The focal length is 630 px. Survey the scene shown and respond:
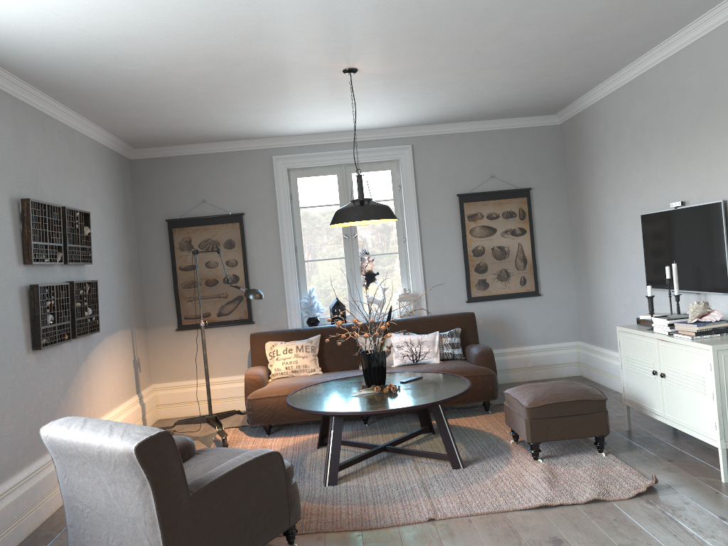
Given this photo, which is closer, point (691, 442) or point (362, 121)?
point (691, 442)

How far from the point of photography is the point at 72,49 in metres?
3.56

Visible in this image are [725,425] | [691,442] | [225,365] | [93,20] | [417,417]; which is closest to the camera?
[93,20]

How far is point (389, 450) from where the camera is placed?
440cm

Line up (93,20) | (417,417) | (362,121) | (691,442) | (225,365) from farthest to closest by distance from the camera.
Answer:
(225,365) > (362,121) > (417,417) > (691,442) > (93,20)

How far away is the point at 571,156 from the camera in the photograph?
6.42 meters

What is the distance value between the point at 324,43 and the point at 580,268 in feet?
12.6

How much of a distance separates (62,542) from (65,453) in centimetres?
105

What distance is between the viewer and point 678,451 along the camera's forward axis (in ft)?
13.2

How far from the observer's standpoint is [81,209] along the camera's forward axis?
499 centimetres

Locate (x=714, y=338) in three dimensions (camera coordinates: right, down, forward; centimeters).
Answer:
(205, 41, 368)

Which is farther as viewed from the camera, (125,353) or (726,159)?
(125,353)

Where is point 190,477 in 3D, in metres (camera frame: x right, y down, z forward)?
(-0.85, 1.02, 3.10)

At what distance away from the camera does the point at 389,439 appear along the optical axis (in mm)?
4869

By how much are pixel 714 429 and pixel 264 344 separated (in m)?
3.73

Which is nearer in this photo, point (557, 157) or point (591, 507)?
point (591, 507)

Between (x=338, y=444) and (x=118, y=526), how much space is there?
1621mm

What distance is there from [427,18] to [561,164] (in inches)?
139

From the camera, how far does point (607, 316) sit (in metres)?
5.93

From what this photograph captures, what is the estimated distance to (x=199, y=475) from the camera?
309 centimetres

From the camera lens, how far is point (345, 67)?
434 centimetres

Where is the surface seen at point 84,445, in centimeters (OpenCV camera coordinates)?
(-116, 73, 262)

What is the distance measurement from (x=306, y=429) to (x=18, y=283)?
8.48 feet
